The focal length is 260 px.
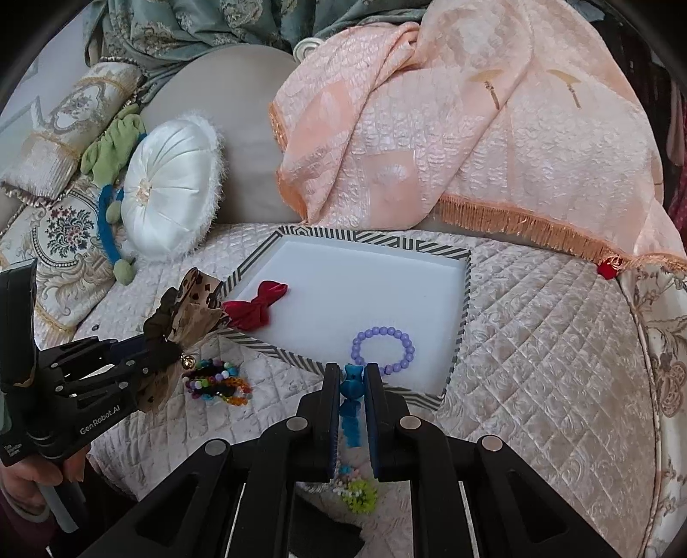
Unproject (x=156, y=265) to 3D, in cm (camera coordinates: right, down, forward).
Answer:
(-47.9, -9.8, 54.4)

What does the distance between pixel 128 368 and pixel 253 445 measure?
0.137m

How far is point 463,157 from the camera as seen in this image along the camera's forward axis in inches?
12.85

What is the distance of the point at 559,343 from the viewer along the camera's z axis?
254 millimetres

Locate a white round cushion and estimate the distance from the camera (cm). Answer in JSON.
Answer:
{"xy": [172, 189], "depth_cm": 44.8}

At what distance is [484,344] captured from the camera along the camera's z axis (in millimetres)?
279

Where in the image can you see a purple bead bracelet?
(384,350)

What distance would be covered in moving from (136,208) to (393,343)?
687mm

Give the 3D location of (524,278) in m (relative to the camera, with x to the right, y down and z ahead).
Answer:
(0.274, -0.039, 0.338)

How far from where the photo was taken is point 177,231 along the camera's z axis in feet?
1.589

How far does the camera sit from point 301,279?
1.317 feet

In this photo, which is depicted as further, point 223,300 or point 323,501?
point 223,300

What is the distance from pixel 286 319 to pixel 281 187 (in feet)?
0.906

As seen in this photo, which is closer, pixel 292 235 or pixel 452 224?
pixel 452 224

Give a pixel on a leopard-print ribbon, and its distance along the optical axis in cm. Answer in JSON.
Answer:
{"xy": [189, 309], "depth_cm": 18.7}

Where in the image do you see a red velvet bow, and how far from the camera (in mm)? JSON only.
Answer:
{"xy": [253, 307], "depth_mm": 342}

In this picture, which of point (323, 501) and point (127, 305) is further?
point (127, 305)

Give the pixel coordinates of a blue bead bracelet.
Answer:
[351, 386]

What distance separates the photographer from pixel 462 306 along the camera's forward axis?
297 mm

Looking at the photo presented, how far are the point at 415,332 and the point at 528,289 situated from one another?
0.196 metres

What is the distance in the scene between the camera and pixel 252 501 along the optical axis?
46 mm

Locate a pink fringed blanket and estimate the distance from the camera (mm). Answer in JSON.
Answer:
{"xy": [472, 142], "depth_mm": 309}

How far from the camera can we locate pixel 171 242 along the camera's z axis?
0.495 m
